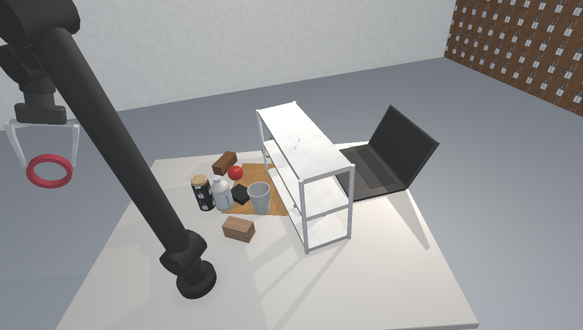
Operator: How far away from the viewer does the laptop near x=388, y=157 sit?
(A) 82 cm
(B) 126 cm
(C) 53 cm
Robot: B
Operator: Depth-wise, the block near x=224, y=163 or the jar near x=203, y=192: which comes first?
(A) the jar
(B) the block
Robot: A
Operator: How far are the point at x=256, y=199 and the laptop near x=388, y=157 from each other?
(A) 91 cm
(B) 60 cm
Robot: B
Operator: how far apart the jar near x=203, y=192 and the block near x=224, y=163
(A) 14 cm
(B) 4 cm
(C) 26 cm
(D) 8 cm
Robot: C
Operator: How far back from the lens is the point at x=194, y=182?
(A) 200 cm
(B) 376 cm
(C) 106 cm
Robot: C
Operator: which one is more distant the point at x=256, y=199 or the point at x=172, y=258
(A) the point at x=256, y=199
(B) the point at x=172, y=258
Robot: A
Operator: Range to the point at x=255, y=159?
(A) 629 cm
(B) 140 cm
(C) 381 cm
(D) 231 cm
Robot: B
